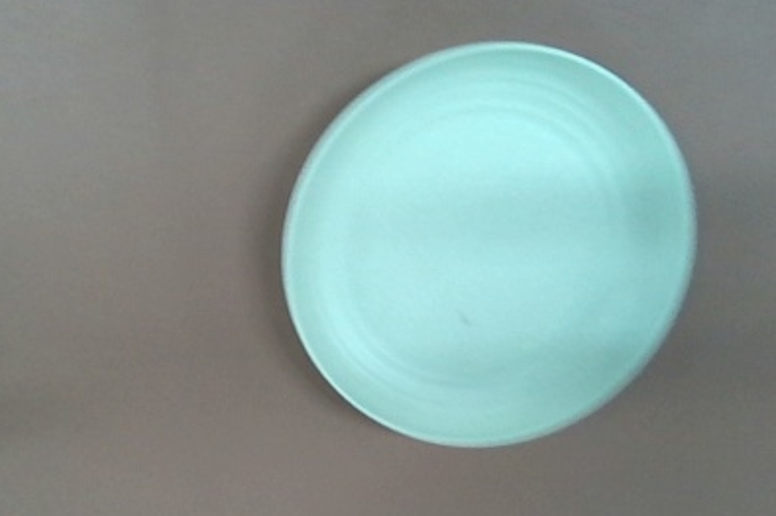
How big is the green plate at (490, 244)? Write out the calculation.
Real size ~ 22.8 cm
Edges: (281, 245), (696, 245)
Apparent size = 696 - 281 = 415 px
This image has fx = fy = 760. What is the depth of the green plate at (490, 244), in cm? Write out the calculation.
Distance = focal length * real size / apparent size = 760 * 22.8 / 415 = 41.8 cm
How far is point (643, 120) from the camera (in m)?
0.397
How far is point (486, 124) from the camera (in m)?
0.415
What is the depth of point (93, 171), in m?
0.428
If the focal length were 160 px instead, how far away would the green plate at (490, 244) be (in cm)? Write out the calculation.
Distance = focal length * real size / apparent size = 160 * 22.8 / 415 = 8.8 cm
